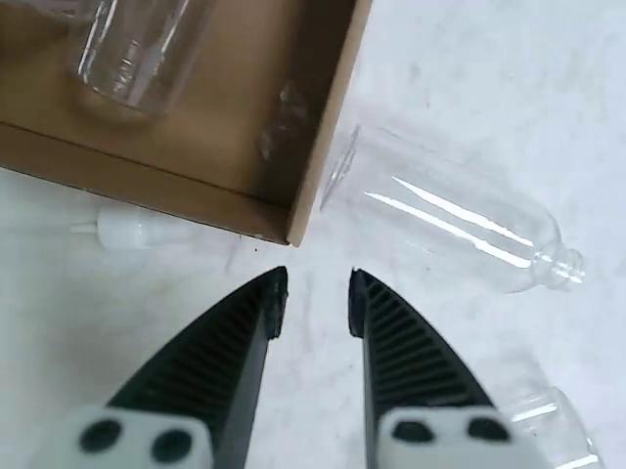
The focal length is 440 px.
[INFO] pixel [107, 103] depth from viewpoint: 20cm
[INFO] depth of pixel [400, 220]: 21cm
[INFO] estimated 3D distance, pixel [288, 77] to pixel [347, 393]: 16cm
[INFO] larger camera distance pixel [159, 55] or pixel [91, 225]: pixel [91, 225]
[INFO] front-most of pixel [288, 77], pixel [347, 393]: pixel [288, 77]
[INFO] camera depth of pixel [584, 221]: 20cm
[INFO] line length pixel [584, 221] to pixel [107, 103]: 22cm
